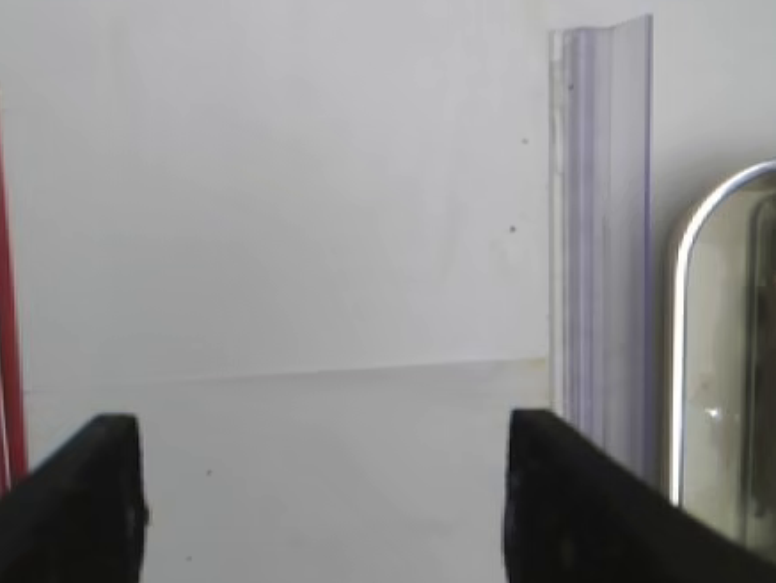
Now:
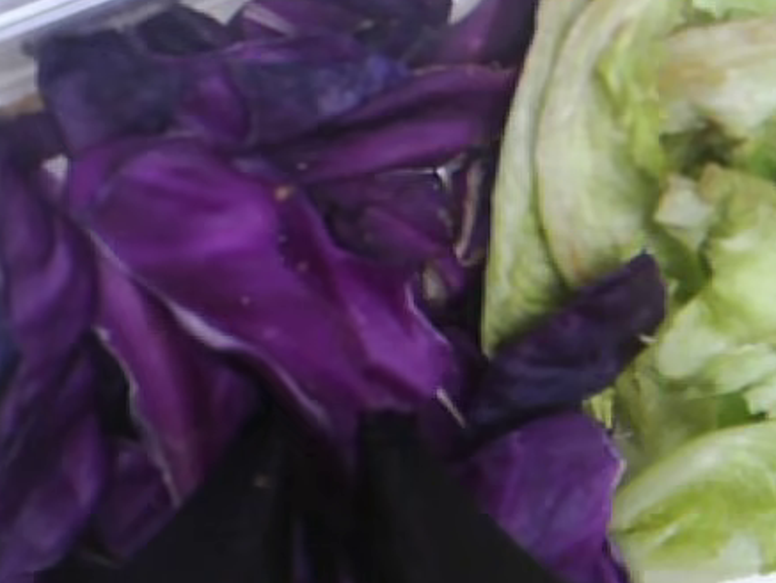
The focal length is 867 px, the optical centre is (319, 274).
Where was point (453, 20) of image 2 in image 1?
out of view
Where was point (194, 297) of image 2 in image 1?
out of view
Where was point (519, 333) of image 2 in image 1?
out of view
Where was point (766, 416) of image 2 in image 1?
out of view
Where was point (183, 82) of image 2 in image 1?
out of view
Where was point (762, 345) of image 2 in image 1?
out of view
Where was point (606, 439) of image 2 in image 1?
out of view
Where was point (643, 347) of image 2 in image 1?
out of view
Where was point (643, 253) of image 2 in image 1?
out of view
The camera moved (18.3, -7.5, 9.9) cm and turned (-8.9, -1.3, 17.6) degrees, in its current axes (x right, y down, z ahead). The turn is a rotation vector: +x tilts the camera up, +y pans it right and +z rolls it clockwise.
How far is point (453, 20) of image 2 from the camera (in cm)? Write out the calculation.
In image 1: out of view, so can't triangulate
Estimated depth ≈ 12.9 cm
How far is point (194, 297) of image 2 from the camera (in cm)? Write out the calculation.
In image 1: out of view, so can't triangulate
Estimated depth ≈ 11.7 cm
